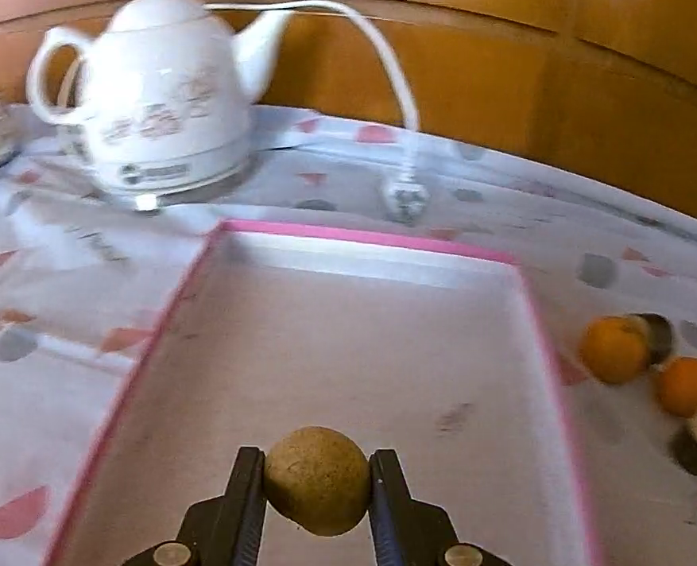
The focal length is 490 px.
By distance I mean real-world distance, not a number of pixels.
Q: distance between the spot at pixel (222,332) and the spot at pixel (128,208)?

approximately 18 centimetres

Q: distance between the spot at pixel (676,412) and the spot at pixel (267,71)?

approximately 39 centimetres

Q: distance between the spot at pixel (51,111) and the spot at pixel (104,343)?

approximately 26 centimetres

